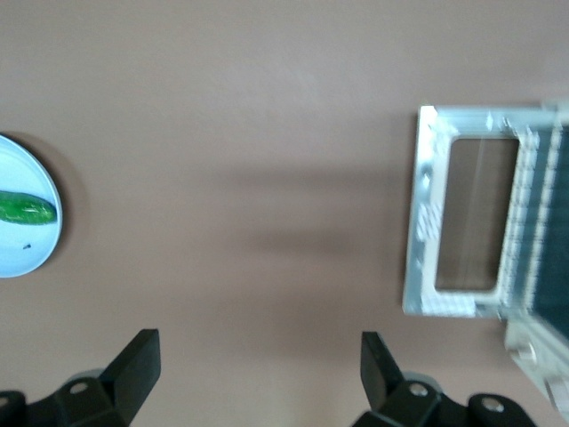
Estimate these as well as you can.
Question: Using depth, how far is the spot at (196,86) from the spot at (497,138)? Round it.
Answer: Looks like 42 centimeters.

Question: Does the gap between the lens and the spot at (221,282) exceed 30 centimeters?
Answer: Yes.

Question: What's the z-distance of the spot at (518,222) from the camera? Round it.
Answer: Estimated at 45 centimeters.

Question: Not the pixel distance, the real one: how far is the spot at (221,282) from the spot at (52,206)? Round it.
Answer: Close to 28 centimeters.

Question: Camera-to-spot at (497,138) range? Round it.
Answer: It's roughly 47 centimeters from the lens.

